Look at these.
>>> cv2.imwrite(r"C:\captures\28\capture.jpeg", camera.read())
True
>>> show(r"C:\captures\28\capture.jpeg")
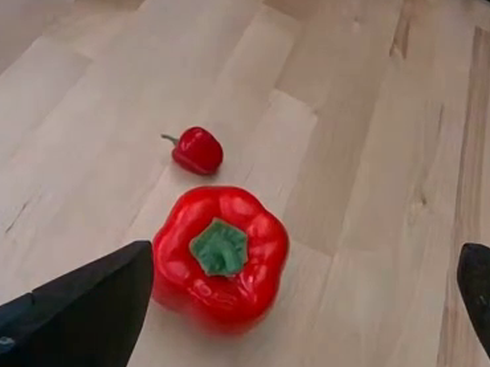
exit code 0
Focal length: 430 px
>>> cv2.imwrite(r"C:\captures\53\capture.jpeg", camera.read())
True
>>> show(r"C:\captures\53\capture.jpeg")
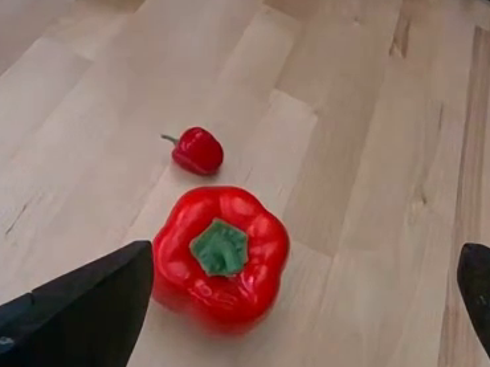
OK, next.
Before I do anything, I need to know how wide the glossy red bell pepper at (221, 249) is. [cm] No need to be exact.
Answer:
My estimate is 7 centimetres.
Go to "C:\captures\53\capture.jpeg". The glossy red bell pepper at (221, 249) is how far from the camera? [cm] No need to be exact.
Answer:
Around 21 centimetres.
